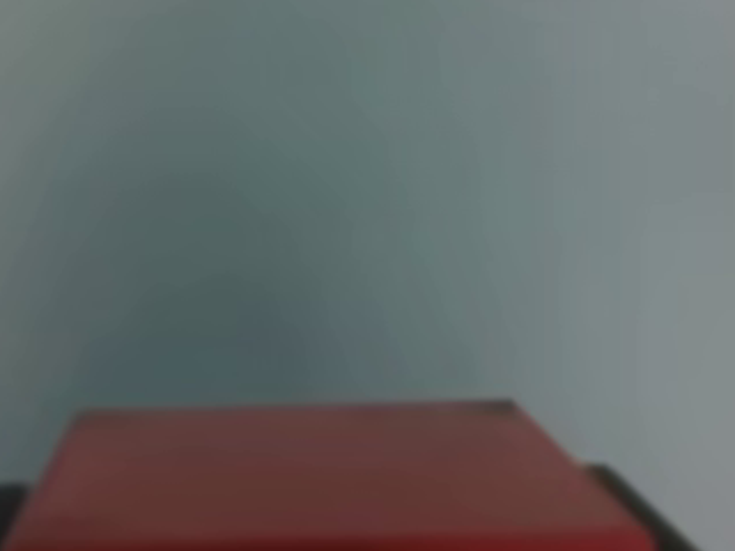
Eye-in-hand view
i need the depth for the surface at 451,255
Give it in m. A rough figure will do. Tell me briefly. The surface at 451,255 is at a depth of 0.28 m.
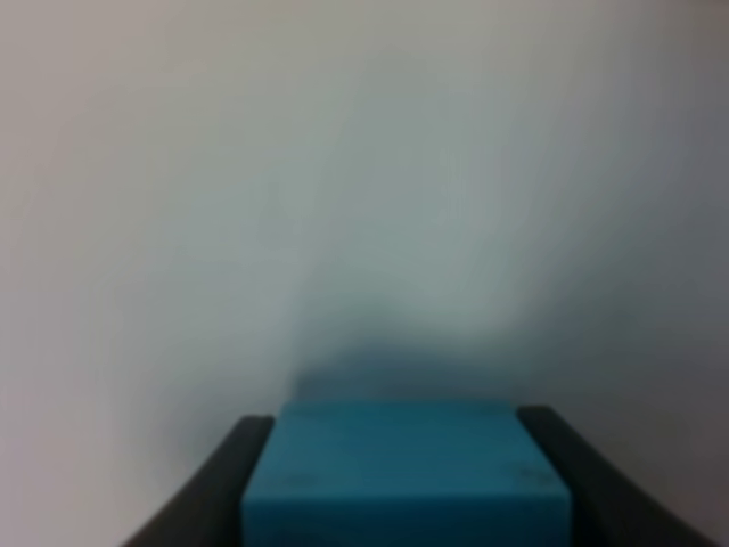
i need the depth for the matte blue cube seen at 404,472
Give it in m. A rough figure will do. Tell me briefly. The matte blue cube seen at 404,472 is at a depth of 0.11 m.
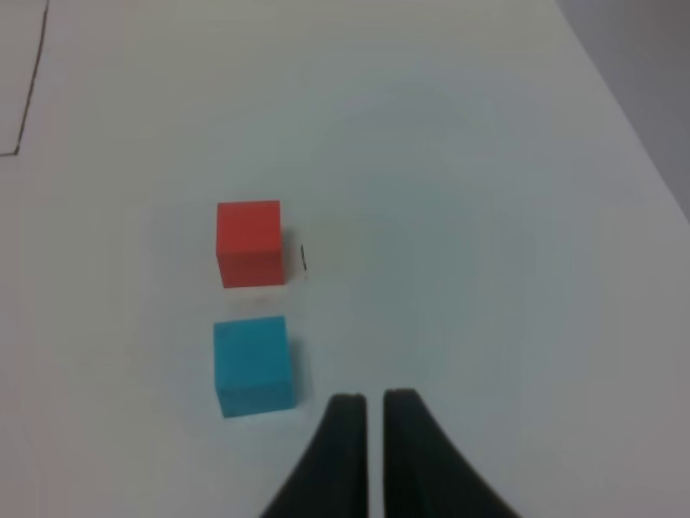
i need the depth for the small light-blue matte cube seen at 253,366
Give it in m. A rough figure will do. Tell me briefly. The small light-blue matte cube seen at 253,366 is at a depth of 0.35 m.
